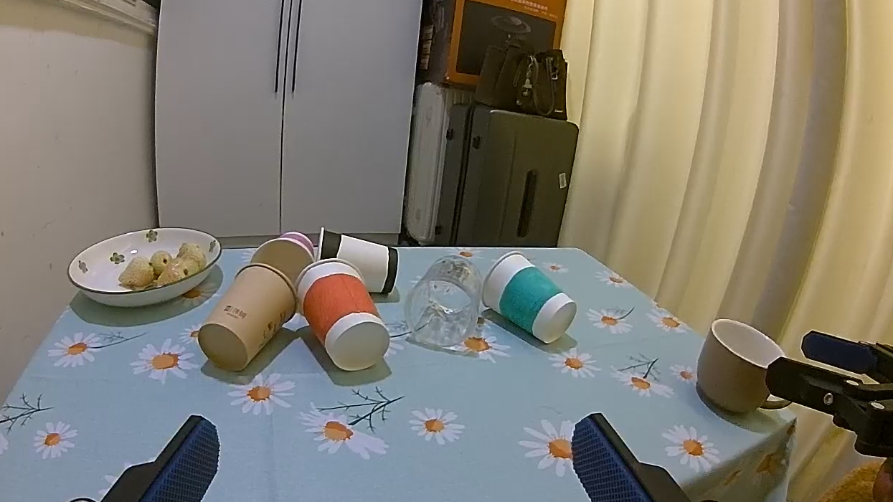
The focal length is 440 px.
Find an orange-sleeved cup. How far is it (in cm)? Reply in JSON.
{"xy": [338, 307], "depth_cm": 37.7}
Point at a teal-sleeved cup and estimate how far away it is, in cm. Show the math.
Pixel: (517, 287)
Opposite edges: (490, 270), (570, 323)
Size in the image = √((570 - 490)² + (323 - 270)²) = 96 px
Physical size ≈ 10.6 cm
Depth = focal length · physical size / size in the image = 440 · 10.6 / 96 = 48.6 cm
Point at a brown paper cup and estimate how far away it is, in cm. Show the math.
Pixel: (258, 304)
Opposite edges: (223, 294), (270, 338)
Size in the image = √((270 - 223)² + (338 - 294)²) = 64 px
Physical size ≈ 5.7 cm
Depth = focal length · physical size / size in the image = 440 · 5.7 / 64 = 39.2 cm
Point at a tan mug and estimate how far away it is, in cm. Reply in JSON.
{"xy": [736, 356], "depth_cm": 33.1}
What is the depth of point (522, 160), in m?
1.317
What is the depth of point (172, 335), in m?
0.406
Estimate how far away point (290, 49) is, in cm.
143.2
